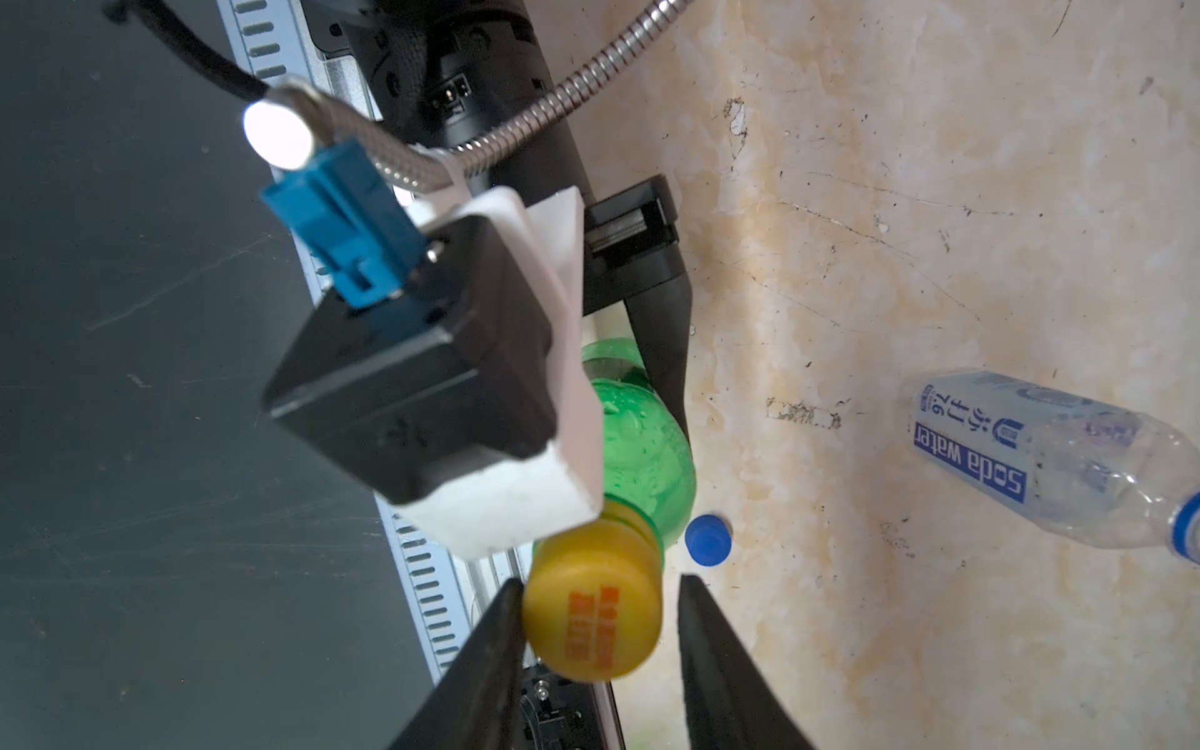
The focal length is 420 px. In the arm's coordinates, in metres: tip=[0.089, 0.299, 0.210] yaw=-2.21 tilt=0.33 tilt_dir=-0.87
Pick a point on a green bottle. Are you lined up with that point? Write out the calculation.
Green bottle: pixel (642, 455)
Spot straight below the gripper: (606, 608)
Error right in the image ≈ 0.013 m
Error up in the image ≈ 0.023 m
Image right, in the arm's axes = (cos(yaw), sin(yaw)) = (cos(-2.21), sin(-2.21)) = (-0.597, -0.803)
Image up, in the arm's axes = (-sin(yaw), cos(yaw)) = (0.803, -0.597)
Move = error right × image right + error up × image up = 0.013 × (-0.597, -0.803) + 0.023 × (0.803, -0.597) = (0.011, -0.024) m
New position = tip + move = (0.089, 0.299) + (0.011, -0.024) = (0.100, 0.275) m
Distance to move = √(0.011² + (-0.024)²) = 0.026 m
Lined up (within 0.02 m)? 0.026 ≥ 0.02, so no
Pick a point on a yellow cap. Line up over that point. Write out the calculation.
Yellow cap: pixel (591, 617)
Spot straight below the gripper: (606, 608)
Error right in the image ≈ -0.004 m
Error up in the image ≈ 0.006 m, after correcting for the viewing angle (in raw pixels, the point is below the landing spot)
Image right, in the arm's axes = (cos(yaw), sin(yaw)) = (cos(-2.21), sin(-2.21)) = (-0.597, -0.803)
Image up, in the arm's axes = (-sin(yaw), cos(yaw)) = (0.803, -0.597)
Move = error right × image right + error up × image up = -0.004 × (-0.597, -0.803) + 0.006 × (0.803, -0.597) = (0.007, 0.000) m
New position = tip + move = (0.089, 0.299) + (0.007, 0.000) = (0.096, 0.299) m
Distance to move = √(0.007² + 0.000²) = 0.007 m
Lined up already (within 0.02 m)? 0.007 < 0.02, so yes
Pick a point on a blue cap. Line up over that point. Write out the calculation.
Blue cap: pixel (708, 539)
Spot straight below the gripper: (606, 608)
Error right in the image ≈ 0.090 m
Error up in the image ≈ -0.094 m, after correcting for the viewing angle (in raw pixels, the point is above the landing spot)
Image right, in the arm's axes = (cos(yaw), sin(yaw)) = (cos(-2.21), sin(-2.21)) = (-0.597, -0.803)
Image up, in the arm's axes = (-sin(yaw), cos(yaw)) = (0.803, -0.597)
Move = error right × image right + error up × image up = 0.090 × (-0.597, -0.803) + (-0.094) × (0.803, -0.597) = (-0.129, -0.016) m
New position = tip + move = (0.089, 0.299) + (-0.129, -0.016) = (-0.040, 0.283) m
Distance to move = √((-0.129)² + (-0.016)²) = 0.130 m
Lined up already (within 0.02 m)? 0.130 ≥ 0.02, so no
